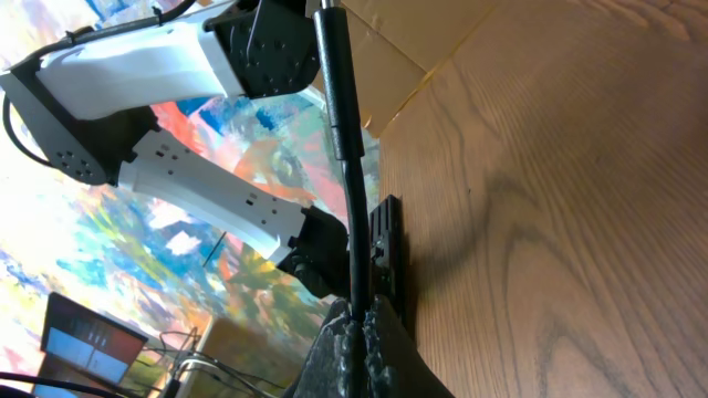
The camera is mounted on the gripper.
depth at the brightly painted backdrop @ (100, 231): 1.306 m.
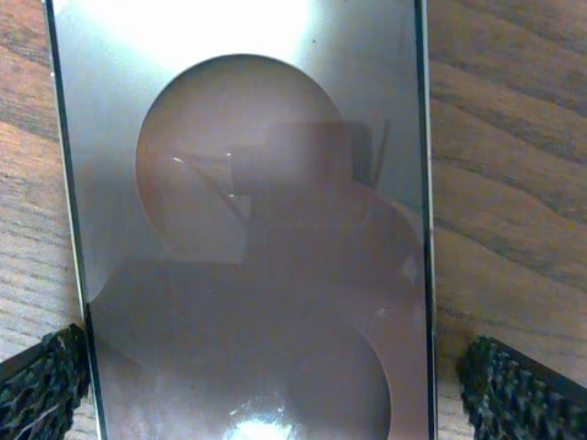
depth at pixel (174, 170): 0.090 m.
